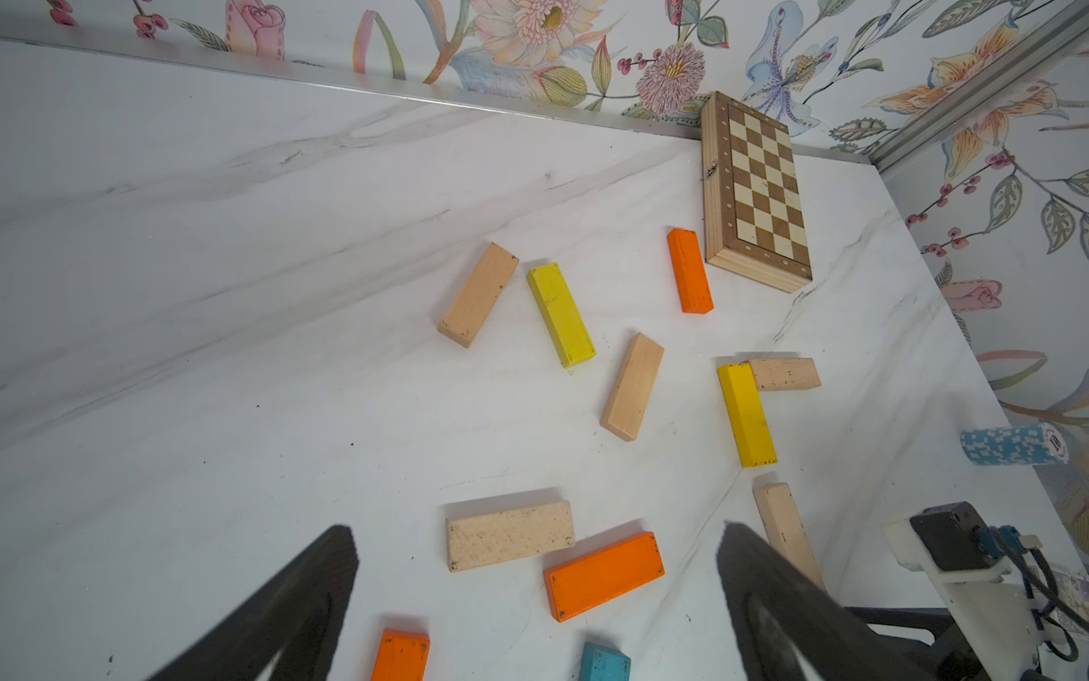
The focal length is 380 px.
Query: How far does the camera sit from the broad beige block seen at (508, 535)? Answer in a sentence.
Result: Along the camera's viewing axis, the broad beige block seen at (508, 535) is 26.2 centimetres out.
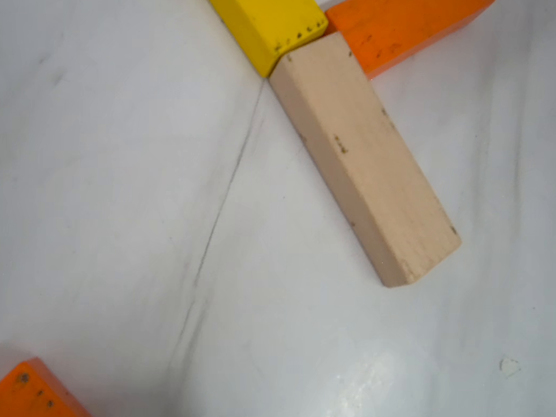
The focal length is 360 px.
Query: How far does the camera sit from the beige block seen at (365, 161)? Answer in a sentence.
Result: Along the camera's viewing axis, the beige block seen at (365, 161) is 12.9 centimetres out.
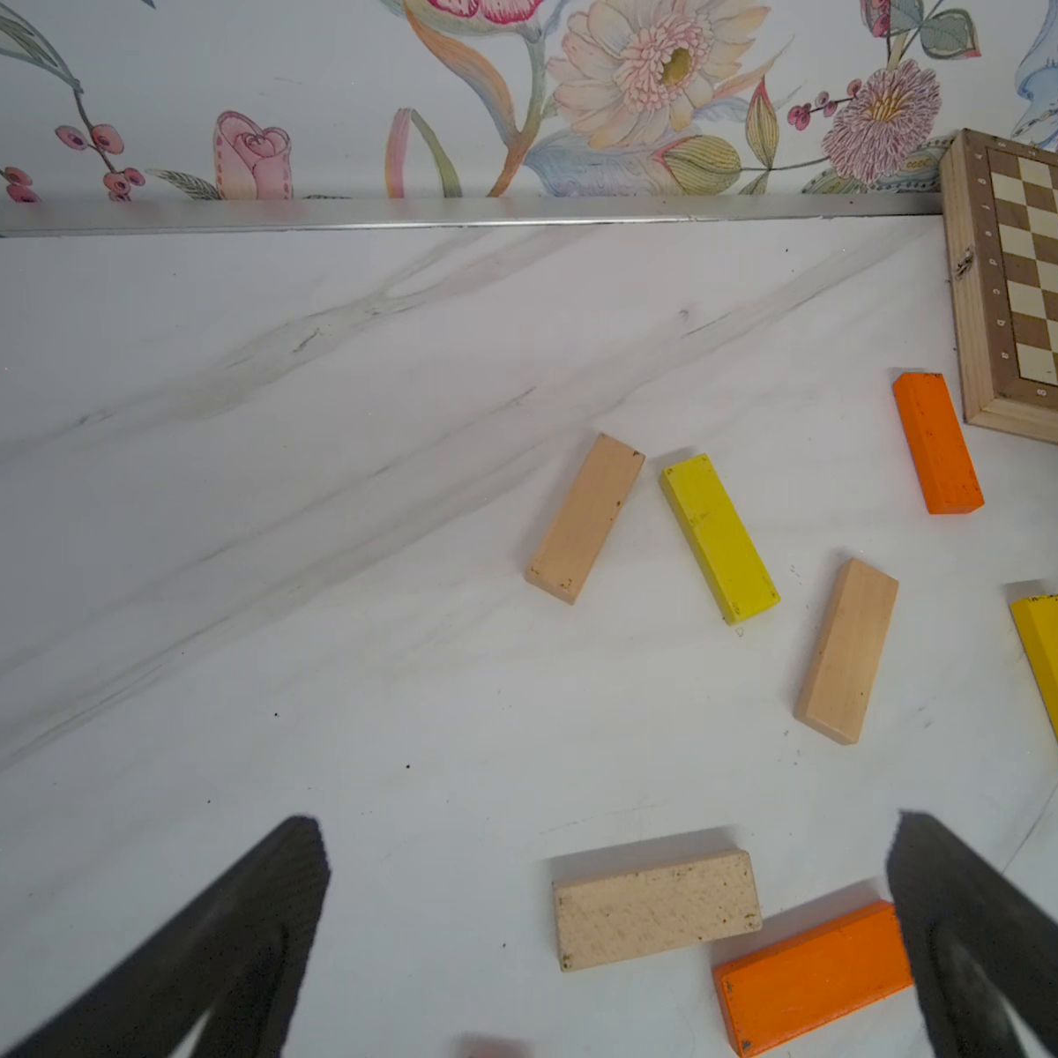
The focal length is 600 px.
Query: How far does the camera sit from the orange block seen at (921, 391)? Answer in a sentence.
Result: Along the camera's viewing axis, the orange block seen at (921, 391) is 38.0 centimetres out.
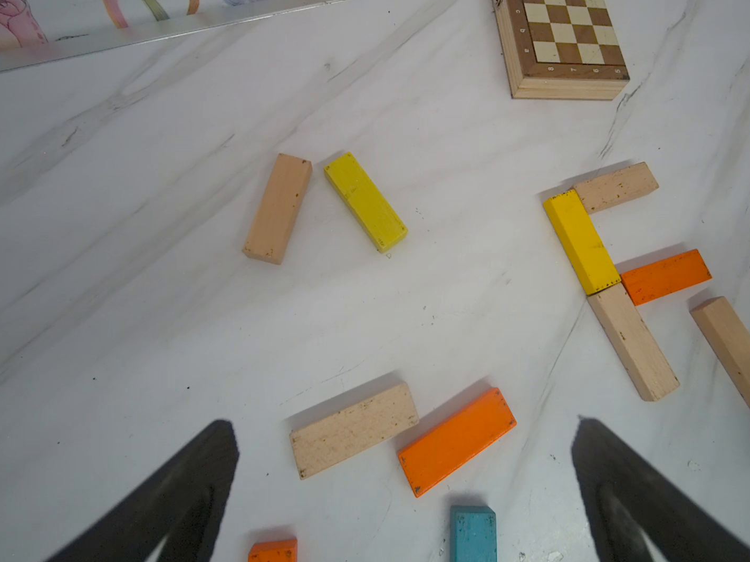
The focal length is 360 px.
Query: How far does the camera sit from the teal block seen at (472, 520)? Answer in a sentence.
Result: Along the camera's viewing axis, the teal block seen at (472, 520) is 24.3 centimetres out.
